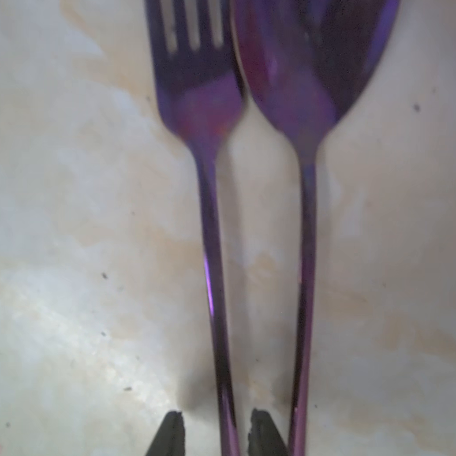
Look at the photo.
For the gripper to line itself up with the purple spoon seen at <308, 58>, does it need to move left or right?
1. right
2. left
1
Is the purple fork seen at <206, 241> past the 10 cm mark from the gripper's fingertips when measured in a straight line?
1. No
2. Yes
1
Is the purple fork seen at <206, 241> down or up from the purple spoon seen at <308, 58> as it appears in the image?
1. up
2. down
2
